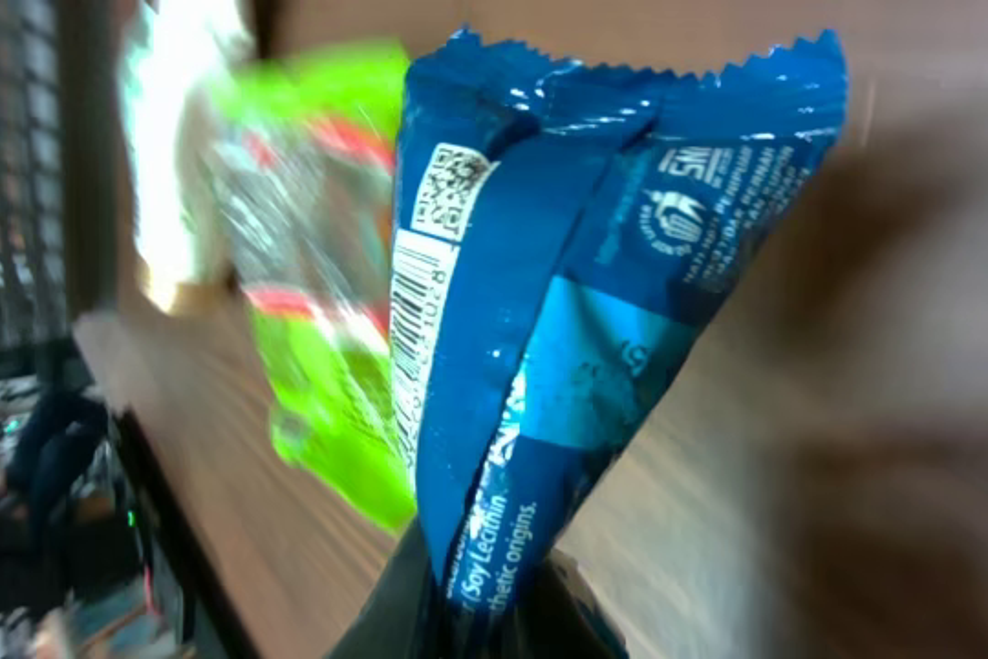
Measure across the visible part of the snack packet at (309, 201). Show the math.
True size ≈ 19.4 cm
Opposite edges: (308, 54), (313, 472)
Size in the image = √((313 - 308)² + (472 - 54)²) = 418 px
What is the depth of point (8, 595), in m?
0.43
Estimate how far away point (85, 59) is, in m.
0.49
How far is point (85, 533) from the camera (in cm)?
47.9
